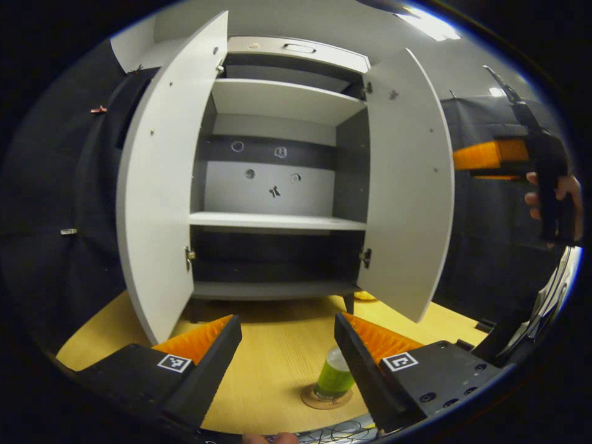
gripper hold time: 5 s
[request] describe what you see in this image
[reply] A fisheye view of a white and grey cabinet with both doors open and its shelves empty, with a wooden surface, a green-filled container and orange-tipped gripper fingers in front.
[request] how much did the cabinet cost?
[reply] Can't tell the cabinet's price from a photo.
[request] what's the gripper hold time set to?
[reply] 5 s
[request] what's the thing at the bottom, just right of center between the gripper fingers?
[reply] It's a clear cup or jar with something green in it, sitting on a round coaster.
[request] Determine whether the wooden table at 269,357 or point 280,154 is closer to the camera. Reply in plain English.
[reply] It's the wooden table at 269,357.
